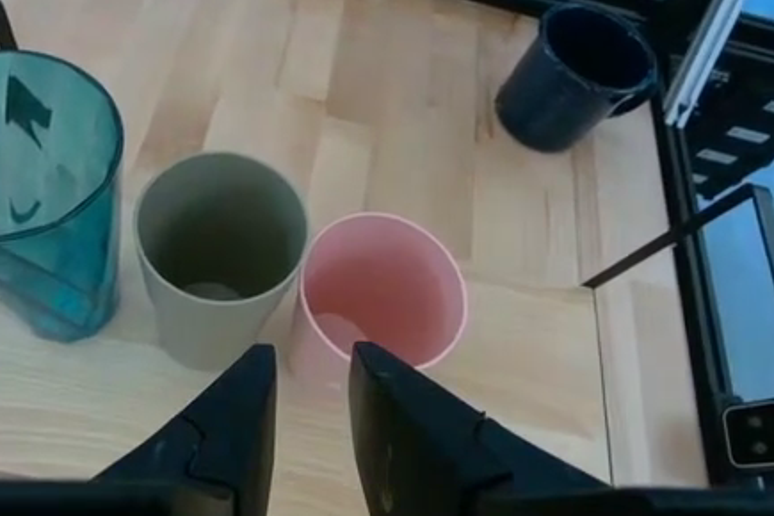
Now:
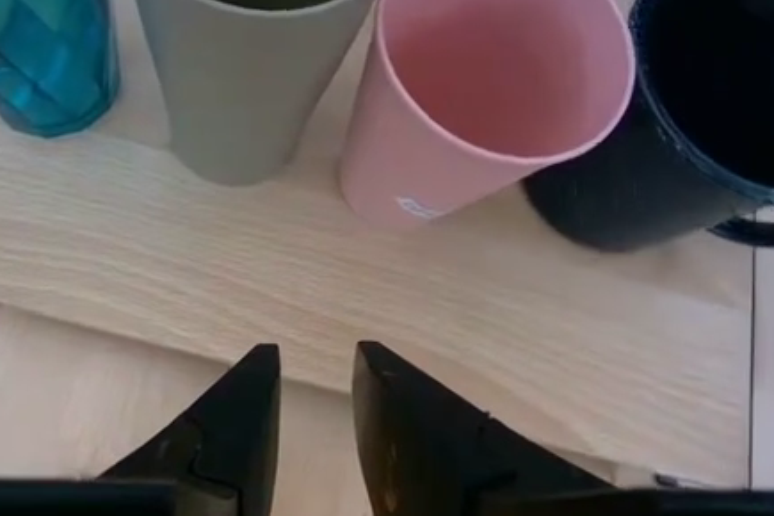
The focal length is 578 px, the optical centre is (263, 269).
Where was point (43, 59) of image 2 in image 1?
[73, 305]
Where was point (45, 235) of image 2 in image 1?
[65, 421]
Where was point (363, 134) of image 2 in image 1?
[298, 342]
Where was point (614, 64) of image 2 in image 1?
[456, 295]
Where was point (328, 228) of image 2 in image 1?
[281, 399]
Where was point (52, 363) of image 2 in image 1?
out of view
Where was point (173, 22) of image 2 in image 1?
[169, 300]
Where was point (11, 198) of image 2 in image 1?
[38, 393]
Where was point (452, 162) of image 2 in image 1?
hidden
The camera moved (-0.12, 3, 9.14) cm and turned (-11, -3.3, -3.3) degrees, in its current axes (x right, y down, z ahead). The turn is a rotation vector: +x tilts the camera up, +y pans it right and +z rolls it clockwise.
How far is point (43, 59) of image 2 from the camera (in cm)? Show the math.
Match in image 1: (73, 305)
Lens distortion: small
Without the rotation = (73, 305) rotated by (11, 3.3, 3.3) degrees = (109, 184)
Shift in y = 184 − 59 = 125 px
Pixels from centre = 184 − 269 = -85 px
Depth = (focal length × move down − pixels from centre × move ahead) / shift = (578 × 3 − (-85) × 9.14) / 125 = (1734 − (-776.9)) / 125 = 2510.9 / 125 = 20.1 cm
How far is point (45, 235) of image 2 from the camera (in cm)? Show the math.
Match in image 1: (65, 421)
Lens distortion: small
Without the rotation = (65, 421) rotated by (11, 3.3, 3.3) degrees = (102, 295)
Shift in y = 295 − 235 = 60 px
Pixels from centre = 295 − 269 = 26 px
Depth = (focal length × move down − pixels from centre × move ahead) / shift = (578 × 3 − 26 × 9.14) / 60 = (1734 − 237.64) / 60 = 1496.36 / 60 = 24.9 cm
